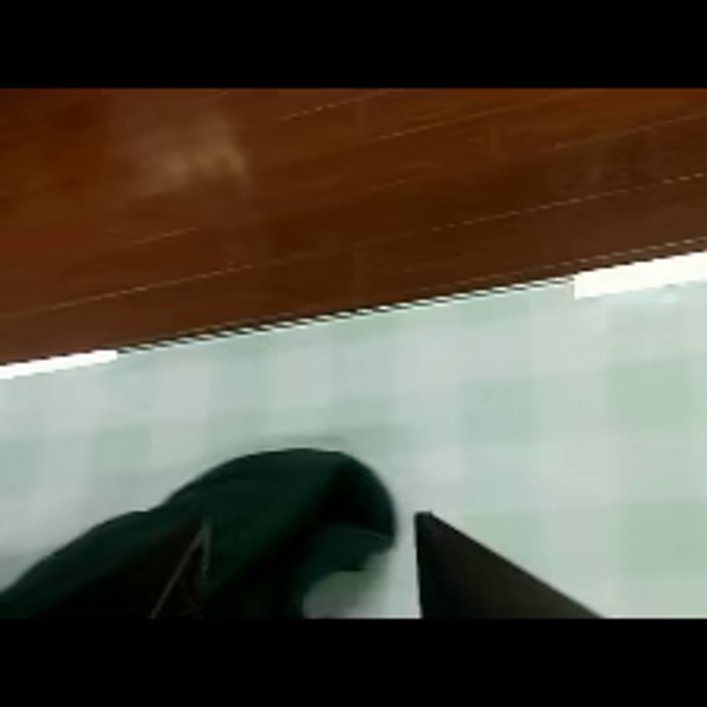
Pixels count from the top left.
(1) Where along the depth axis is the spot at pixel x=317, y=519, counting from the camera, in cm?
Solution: 40.4 centimetres
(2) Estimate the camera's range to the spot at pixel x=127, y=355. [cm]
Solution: 49.4 centimetres
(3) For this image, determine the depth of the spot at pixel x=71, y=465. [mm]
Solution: 471 millimetres
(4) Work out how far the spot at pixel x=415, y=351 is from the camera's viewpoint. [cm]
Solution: 43.3 centimetres
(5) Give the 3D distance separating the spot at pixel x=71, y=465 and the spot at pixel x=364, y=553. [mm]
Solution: 204 millimetres
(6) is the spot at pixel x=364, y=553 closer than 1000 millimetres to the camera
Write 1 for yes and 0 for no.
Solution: 1
